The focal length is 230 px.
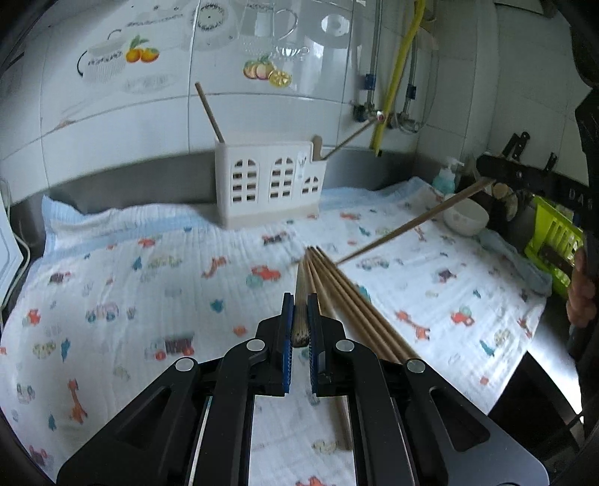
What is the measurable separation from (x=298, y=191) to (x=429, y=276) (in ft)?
0.847

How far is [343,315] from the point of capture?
0.804ft

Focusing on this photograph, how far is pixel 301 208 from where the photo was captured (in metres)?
0.417

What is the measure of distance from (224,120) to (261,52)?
154 mm

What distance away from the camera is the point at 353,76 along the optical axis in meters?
0.422

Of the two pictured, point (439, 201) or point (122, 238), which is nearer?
point (122, 238)

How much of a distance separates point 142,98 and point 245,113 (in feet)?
0.660

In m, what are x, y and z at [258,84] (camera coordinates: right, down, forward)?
(-0.082, -0.297, 0.356)

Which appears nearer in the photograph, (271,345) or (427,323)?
(271,345)

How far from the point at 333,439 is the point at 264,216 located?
331mm

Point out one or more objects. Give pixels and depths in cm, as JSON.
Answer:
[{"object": "loose chopsticks", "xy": [348, 295], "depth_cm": 26.3}, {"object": "white utensil holder", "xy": [270, 183], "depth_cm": 35.2}, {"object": "printed cloth", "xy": [112, 269], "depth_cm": 24.7}]

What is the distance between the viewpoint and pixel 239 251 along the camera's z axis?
0.320 meters

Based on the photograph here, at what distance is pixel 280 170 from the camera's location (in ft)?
1.137

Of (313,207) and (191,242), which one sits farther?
(313,207)

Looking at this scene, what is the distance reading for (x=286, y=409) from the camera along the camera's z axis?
0.502 feet

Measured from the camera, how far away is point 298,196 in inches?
15.61

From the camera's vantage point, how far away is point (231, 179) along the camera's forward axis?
1.046 ft

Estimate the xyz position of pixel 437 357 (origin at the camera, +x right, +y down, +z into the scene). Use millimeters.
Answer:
(150, 127, 198)
